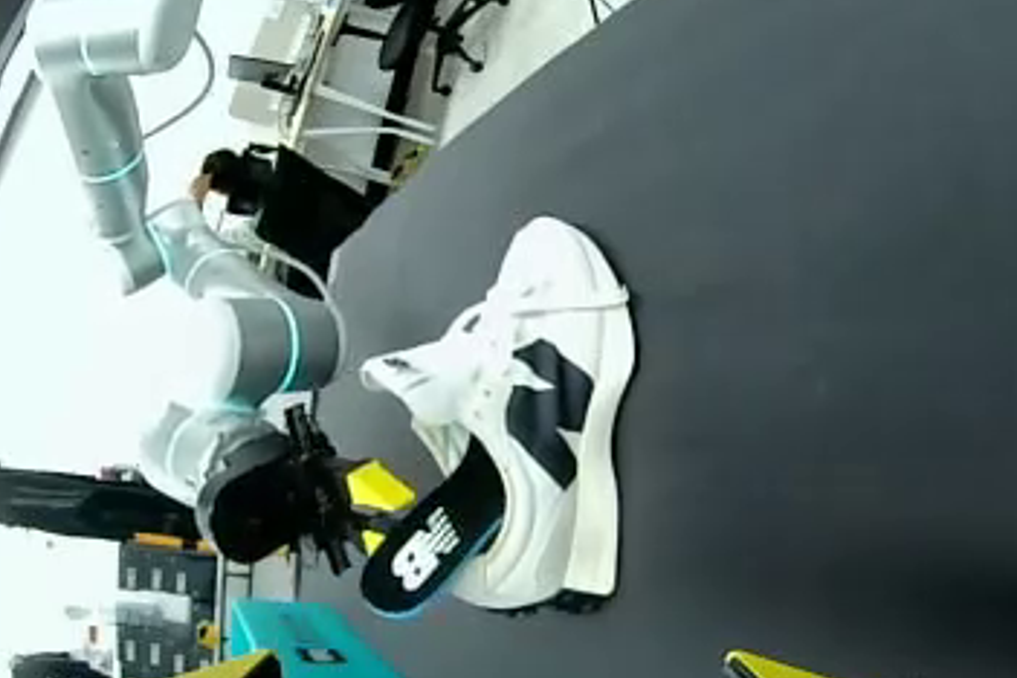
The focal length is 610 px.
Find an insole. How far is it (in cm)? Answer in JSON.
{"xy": [456, 520], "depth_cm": 37.9}
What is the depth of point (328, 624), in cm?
82.9
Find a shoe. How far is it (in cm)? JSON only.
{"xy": [514, 395], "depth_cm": 38.2}
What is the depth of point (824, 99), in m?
0.290
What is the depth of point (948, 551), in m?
0.214
